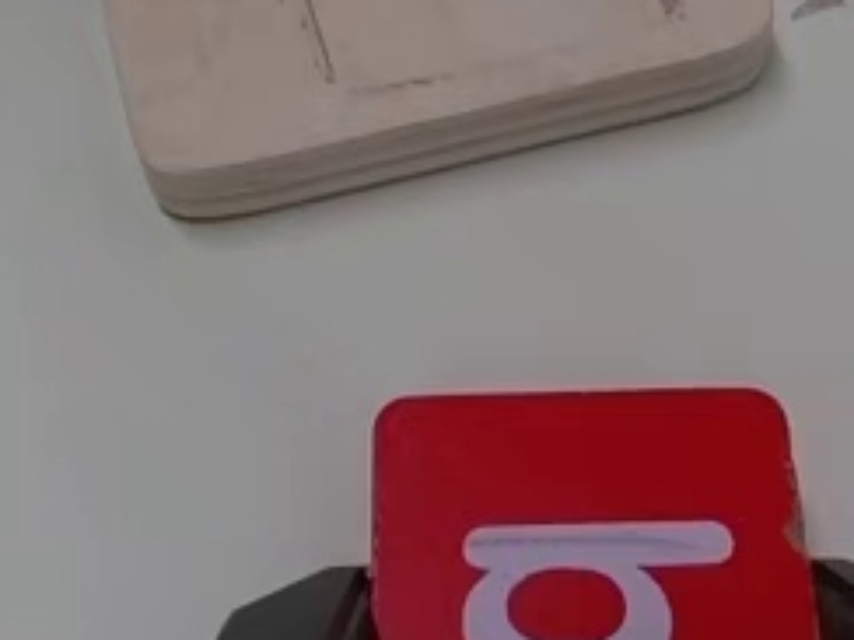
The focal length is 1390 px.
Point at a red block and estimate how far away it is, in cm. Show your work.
Position in the image: (596, 613)
Opposite edges: (376, 610), (814, 602)
Size in pixels = sqrt((814 - 376)^2 + (610 - 602)^2) = 438 px
Physical size ≈ 3.0 cm
Distance = focal length * physical size / size in pixels = 1390 * 3.0 / 438 = 9.5 cm
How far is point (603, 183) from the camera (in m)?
0.130
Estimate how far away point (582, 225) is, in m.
0.129
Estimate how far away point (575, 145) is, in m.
0.132
